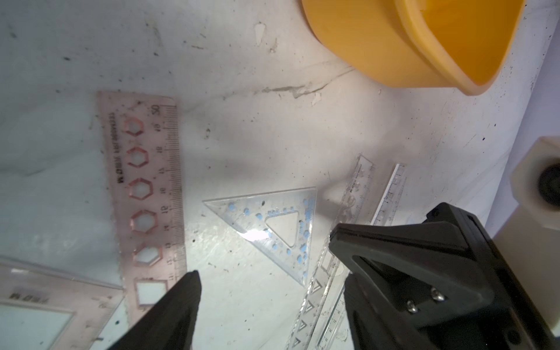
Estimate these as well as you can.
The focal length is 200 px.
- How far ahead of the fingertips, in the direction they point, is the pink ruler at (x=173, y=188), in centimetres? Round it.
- 3 centimetres
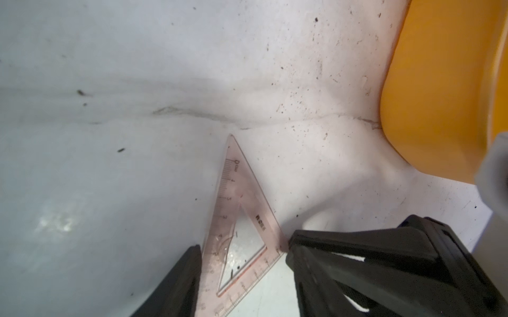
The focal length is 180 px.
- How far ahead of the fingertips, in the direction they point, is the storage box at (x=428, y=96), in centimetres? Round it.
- 8 centimetres
